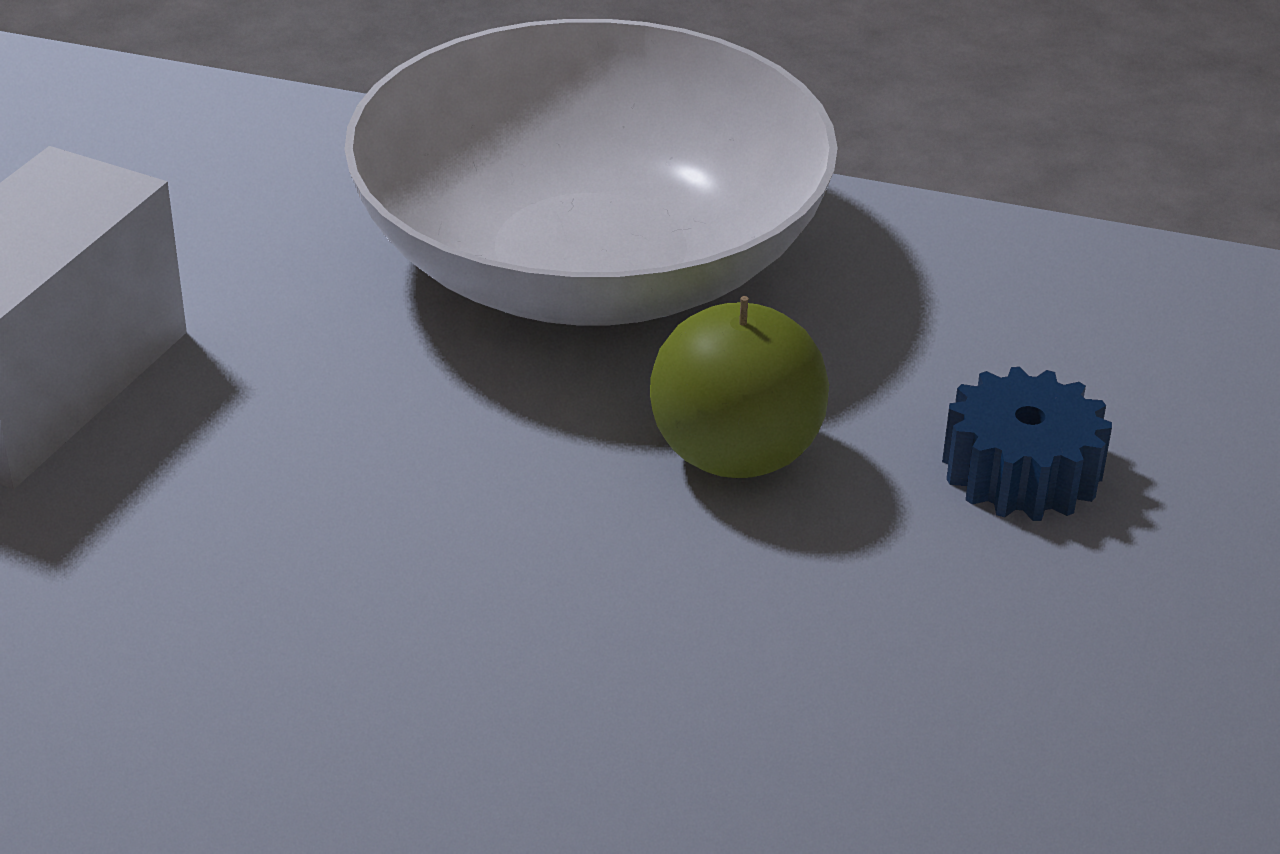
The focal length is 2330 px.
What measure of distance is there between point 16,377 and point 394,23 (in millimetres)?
1582

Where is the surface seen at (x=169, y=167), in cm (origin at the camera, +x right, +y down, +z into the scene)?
(-19.0, -10.5, 93.9)

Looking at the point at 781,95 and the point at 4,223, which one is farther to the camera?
the point at 781,95

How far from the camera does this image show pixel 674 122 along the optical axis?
93.4 centimetres

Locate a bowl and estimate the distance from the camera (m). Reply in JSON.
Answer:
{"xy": [590, 167], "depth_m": 0.933}

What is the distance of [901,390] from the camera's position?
32.76 inches

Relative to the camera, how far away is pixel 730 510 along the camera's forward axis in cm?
77.8

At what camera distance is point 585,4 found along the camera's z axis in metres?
2.336

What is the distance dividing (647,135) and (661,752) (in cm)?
32.5

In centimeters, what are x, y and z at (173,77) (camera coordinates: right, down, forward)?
(-20.0, -15.0, 99.6)

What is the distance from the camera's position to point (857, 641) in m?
0.730

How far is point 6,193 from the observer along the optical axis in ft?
2.635

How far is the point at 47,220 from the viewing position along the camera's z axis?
79.1 cm

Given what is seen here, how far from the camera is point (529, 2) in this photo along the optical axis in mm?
2337

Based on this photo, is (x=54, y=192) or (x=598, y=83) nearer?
(x=54, y=192)

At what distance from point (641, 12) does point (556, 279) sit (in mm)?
1573

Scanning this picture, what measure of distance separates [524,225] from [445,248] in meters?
0.103

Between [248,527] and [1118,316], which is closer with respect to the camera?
[248,527]
